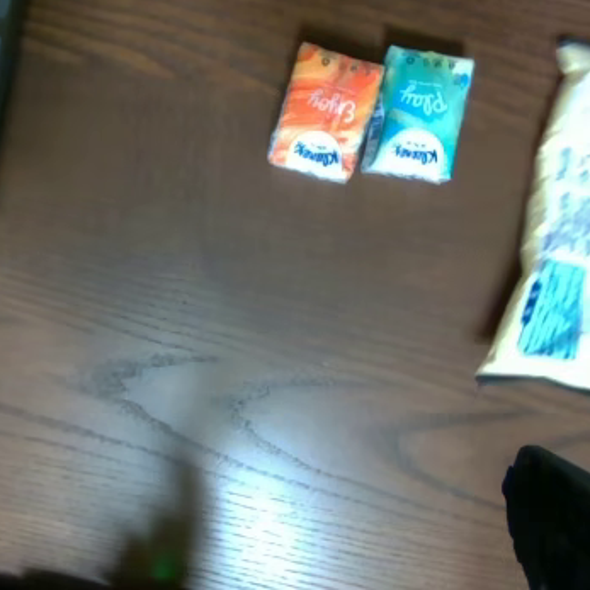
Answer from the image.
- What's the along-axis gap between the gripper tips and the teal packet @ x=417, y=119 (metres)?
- Estimated 0.265 m.
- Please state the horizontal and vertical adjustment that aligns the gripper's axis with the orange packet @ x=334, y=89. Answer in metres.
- It's 0.059 m right and 0.032 m up in the gripper's frame.
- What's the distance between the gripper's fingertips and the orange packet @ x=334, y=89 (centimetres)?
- 28.6 cm away.
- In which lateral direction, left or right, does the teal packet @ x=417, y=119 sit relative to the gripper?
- For the teal packet @ x=417, y=119, it's right.
